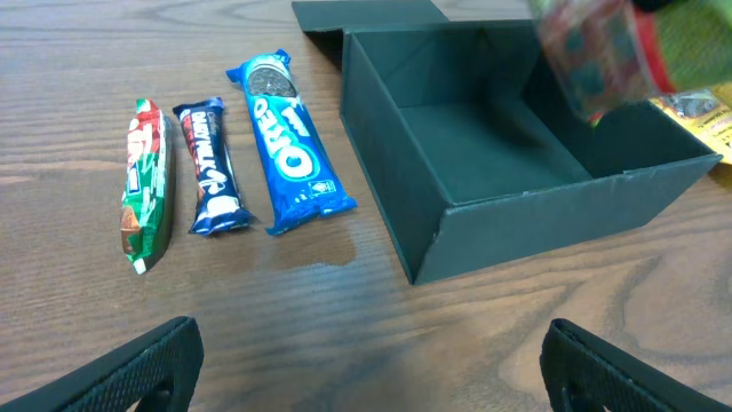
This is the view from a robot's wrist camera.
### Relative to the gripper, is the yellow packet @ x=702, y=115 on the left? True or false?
False.

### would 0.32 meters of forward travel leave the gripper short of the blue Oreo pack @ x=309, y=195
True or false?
False.

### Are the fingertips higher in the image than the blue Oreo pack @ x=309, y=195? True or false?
False.

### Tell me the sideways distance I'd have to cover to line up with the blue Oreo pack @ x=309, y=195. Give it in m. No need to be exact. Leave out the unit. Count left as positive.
0.04

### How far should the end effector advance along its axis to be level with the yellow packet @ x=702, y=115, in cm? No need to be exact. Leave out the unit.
30

